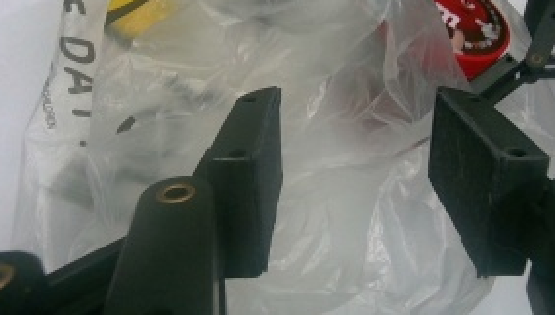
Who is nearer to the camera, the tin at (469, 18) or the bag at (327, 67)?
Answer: bag
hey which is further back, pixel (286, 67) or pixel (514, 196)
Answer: pixel (286, 67)
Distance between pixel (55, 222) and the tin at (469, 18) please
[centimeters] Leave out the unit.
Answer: 21.1
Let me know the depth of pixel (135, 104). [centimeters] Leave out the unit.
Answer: 16.7
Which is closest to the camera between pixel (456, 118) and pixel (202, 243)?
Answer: pixel (202, 243)
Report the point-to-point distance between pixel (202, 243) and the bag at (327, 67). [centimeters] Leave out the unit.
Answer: 11.3
